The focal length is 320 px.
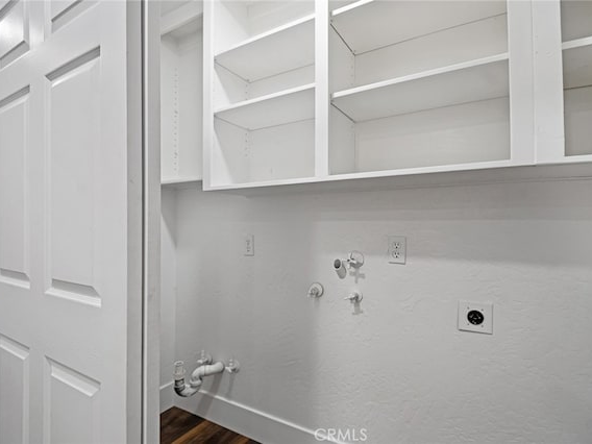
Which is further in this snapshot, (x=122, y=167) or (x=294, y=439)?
(x=294, y=439)

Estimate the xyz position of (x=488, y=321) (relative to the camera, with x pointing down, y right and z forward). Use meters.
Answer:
(0.39, 0.76, 1.24)

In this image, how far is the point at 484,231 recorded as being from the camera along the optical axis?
49.3 inches

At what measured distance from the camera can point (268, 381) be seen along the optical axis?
181cm

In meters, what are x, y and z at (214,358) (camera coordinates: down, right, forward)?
(0.86, -0.52, 2.02)

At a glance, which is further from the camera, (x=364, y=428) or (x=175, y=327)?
(x=175, y=327)

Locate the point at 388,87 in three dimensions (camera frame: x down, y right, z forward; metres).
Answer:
(-0.49, 0.34, 1.15)

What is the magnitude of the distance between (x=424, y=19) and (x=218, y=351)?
6.74 ft

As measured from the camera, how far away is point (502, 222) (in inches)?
47.9

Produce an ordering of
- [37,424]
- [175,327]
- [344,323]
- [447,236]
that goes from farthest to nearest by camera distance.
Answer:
[175,327]
[344,323]
[447,236]
[37,424]

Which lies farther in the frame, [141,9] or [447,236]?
[447,236]

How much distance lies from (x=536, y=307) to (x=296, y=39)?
1.49m

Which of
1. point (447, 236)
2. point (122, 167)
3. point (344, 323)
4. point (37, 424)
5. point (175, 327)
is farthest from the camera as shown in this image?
point (175, 327)

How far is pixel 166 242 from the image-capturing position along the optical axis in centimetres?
221

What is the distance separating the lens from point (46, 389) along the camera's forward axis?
0.97m

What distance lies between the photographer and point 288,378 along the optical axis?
68.5 inches

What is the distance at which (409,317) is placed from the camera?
140 cm

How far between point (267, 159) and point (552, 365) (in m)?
1.55

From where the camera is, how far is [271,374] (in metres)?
1.80

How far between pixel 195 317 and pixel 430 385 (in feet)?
4.83

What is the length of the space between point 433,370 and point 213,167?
1388mm

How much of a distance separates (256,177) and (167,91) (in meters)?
0.99

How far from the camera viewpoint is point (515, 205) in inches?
47.0
